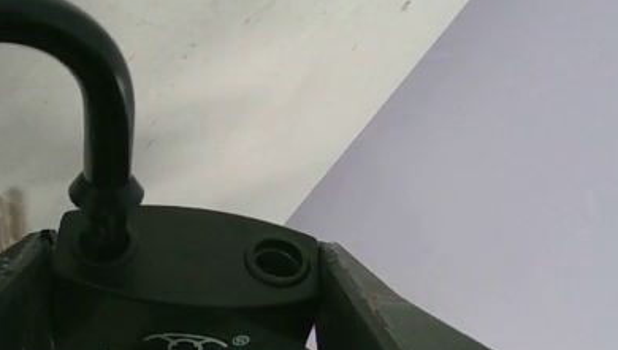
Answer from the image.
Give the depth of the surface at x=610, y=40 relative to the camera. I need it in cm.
The surface at x=610, y=40 lies at roughly 65.4 cm from the camera.

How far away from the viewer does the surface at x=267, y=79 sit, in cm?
The camera sees the surface at x=267, y=79 at a depth of 35.6 cm.

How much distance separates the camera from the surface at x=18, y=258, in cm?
The surface at x=18, y=258 appears at a camera distance of 11.7 cm.

